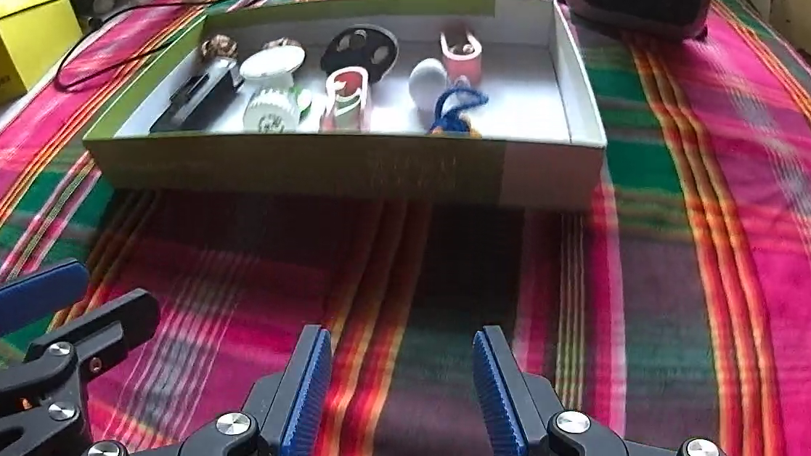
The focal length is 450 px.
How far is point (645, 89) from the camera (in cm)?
22.9
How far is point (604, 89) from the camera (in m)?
0.230
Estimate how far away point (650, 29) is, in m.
0.268
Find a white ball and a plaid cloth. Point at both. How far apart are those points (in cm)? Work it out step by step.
White ball: pixel (427, 80), depth ≈ 20.7 cm
Plaid cloth: pixel (746, 287), depth ≈ 13.9 cm
Gap across the image ≈ 15.8 cm
Depth gap = 20.7 - 13.9 = 6.8 cm
Distance = √(gap across the image² + depth gap²) = √(15.8² + 6.8²) = 17.2 cm
